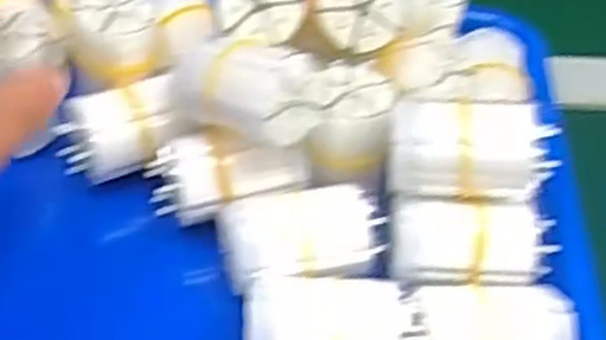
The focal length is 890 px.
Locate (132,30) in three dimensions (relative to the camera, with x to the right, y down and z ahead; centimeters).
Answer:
(-7.8, -6.4, 40.4)

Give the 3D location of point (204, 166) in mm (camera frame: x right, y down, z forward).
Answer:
(-41, -2, 373)

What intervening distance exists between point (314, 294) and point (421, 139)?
7.5 cm

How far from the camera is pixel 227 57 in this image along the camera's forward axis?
35.6 cm

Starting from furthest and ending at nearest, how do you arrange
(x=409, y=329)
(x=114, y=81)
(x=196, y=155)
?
(x=114, y=81) → (x=196, y=155) → (x=409, y=329)

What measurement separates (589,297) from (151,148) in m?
0.20

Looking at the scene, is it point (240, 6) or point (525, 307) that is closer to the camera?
point (525, 307)

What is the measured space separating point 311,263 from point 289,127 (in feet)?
0.18

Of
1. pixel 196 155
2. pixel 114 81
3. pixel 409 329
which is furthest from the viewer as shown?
pixel 114 81

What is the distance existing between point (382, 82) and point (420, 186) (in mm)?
52

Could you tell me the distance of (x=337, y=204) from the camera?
367mm

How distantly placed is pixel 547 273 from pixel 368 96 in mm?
104

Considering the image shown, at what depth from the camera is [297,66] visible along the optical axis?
0.35m

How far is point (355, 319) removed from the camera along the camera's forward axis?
32.6cm

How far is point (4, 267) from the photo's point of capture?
386mm

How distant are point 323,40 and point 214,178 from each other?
7.8cm

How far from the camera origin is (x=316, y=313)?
0.33 meters

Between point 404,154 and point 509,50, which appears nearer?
point 404,154

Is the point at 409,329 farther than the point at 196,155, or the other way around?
the point at 196,155

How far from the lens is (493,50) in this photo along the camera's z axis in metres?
0.44

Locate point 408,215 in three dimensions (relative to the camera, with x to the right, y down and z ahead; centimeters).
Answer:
(4.3, 1.8, 36.6)

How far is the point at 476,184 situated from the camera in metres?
0.36

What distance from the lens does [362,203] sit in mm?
372
